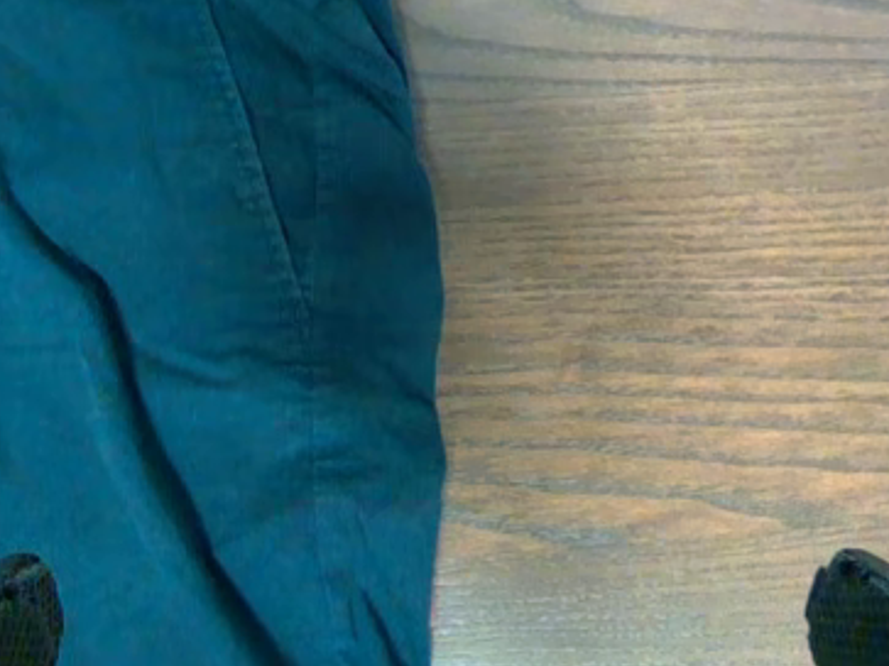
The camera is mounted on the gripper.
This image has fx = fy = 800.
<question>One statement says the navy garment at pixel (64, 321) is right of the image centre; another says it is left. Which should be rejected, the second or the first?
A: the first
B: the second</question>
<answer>A</answer>
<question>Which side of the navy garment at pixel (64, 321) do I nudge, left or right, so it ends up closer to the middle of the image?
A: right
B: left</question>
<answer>B</answer>
